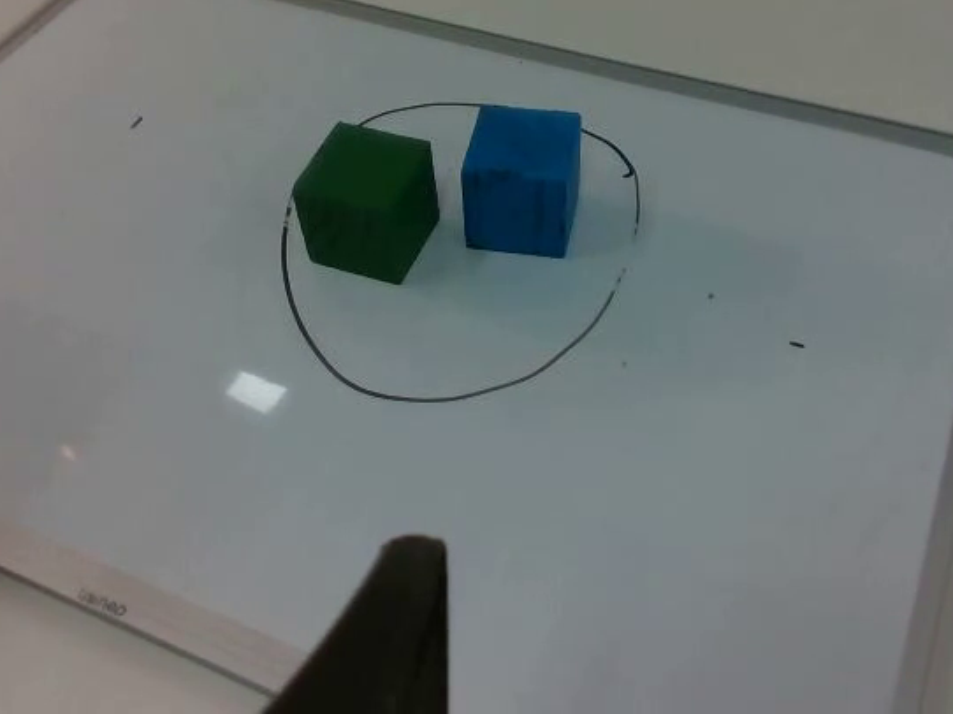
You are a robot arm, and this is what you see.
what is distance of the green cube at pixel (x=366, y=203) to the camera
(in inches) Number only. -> 18.7
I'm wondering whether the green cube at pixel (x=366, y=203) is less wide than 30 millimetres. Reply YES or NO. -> NO
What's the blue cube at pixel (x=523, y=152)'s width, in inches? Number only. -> 2.0
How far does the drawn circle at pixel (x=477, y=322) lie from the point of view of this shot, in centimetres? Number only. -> 49.1
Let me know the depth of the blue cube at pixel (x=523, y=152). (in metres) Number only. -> 0.480
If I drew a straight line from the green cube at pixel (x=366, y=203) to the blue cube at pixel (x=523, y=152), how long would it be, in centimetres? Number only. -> 7.4
